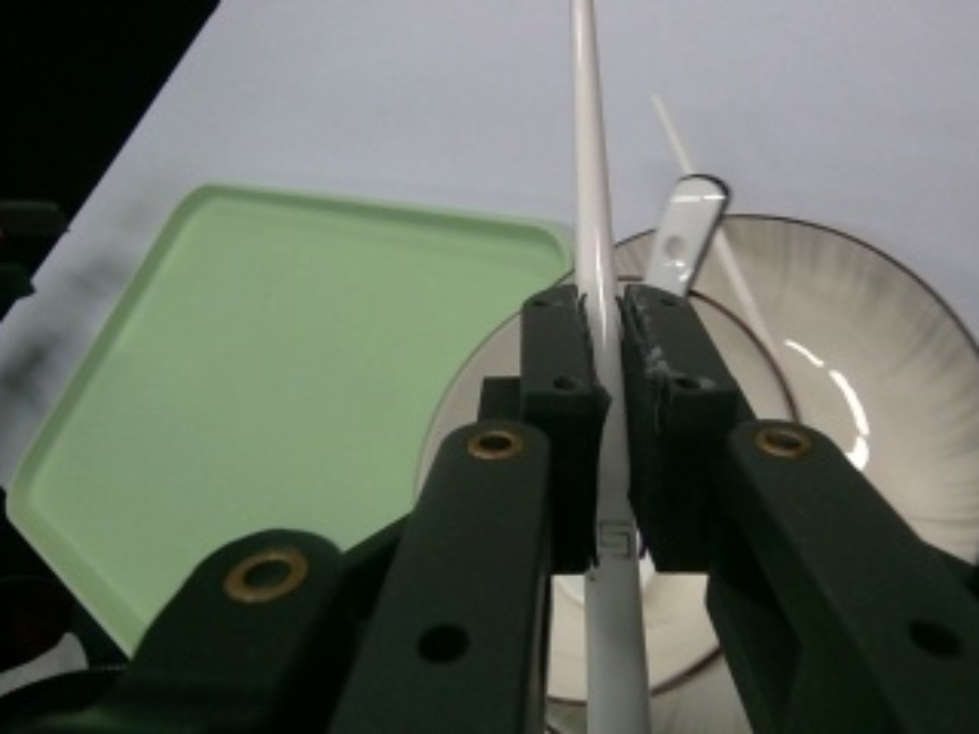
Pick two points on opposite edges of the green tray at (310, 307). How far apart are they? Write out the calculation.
True size ≈ 27.2 cm
Edges: (109, 631), (394, 206)
Size in the image = √((394 - 109)² + (631 - 206)²) = 512 px
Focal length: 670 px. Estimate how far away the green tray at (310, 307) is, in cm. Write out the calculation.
Distance from the camera = focal length · true size / size in the image = 670 · 27.2 / 512 = 35.6 cm
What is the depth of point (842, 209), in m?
0.25
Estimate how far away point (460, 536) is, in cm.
6.1
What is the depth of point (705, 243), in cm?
17.6
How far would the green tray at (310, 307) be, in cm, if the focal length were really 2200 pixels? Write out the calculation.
Distance from the camera = focal length · true size / size in the image = 2200 · 27.2 / 512 = 116.9 cm
